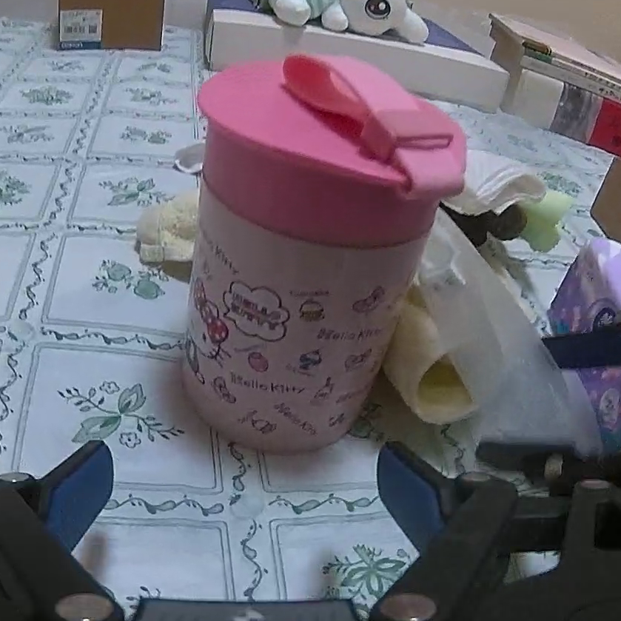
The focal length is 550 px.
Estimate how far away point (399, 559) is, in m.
0.195
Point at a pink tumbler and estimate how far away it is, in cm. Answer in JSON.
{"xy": [329, 169], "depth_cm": 14.1}
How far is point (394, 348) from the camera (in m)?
0.221
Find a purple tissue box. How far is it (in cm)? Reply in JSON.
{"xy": [596, 290], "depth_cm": 26.8}
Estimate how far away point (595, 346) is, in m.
0.203
